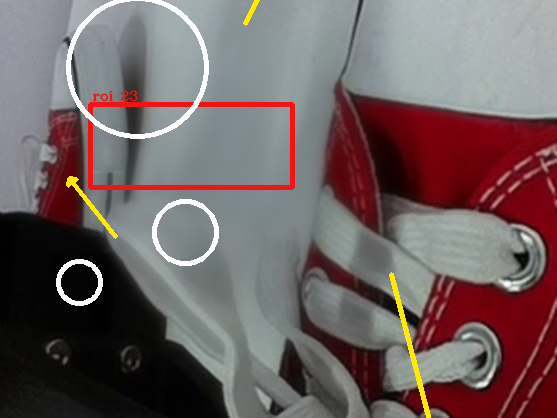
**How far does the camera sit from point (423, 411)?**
Depth: 0.100 m.

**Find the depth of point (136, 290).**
0.167 m from the camera.

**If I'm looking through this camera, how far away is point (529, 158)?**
Somewhere near 0.090 m.

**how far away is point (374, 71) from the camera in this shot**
0.119 m from the camera.

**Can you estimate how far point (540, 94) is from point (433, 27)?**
About 0.024 m.

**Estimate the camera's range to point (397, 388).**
0.105 m from the camera.

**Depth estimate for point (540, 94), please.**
It's 0.089 m away.

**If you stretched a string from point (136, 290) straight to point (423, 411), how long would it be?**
~0.090 m

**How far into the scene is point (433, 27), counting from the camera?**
Its depth is about 0.104 m.

